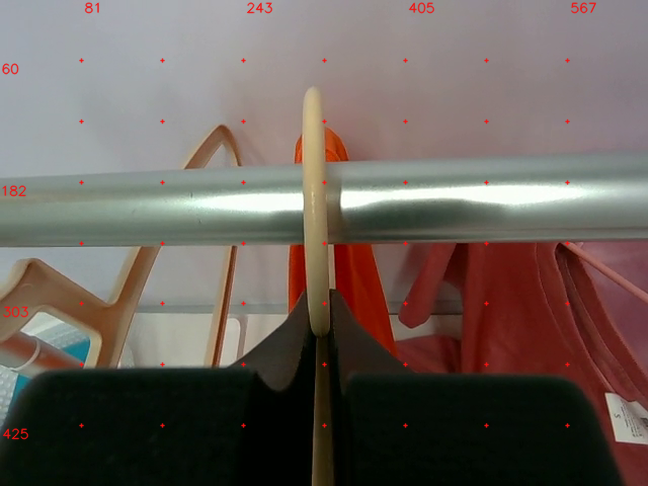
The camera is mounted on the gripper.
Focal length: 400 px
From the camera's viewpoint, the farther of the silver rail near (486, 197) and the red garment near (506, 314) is the red garment.
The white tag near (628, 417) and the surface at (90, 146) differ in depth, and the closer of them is the white tag near (628, 417).
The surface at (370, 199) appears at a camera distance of 11.1 cm.
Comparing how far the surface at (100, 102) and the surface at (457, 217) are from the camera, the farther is the surface at (100, 102).
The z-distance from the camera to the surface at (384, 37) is 28.7 cm.
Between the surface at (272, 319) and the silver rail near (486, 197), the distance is 57.1 cm.
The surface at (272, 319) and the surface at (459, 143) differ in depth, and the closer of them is the surface at (459, 143).
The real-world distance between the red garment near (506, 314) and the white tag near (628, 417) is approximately 12.2 cm.
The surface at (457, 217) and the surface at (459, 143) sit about 28.0 cm from each other.
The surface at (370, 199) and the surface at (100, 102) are 34.4 cm apart.
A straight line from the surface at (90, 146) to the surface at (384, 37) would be 30.6 cm long.
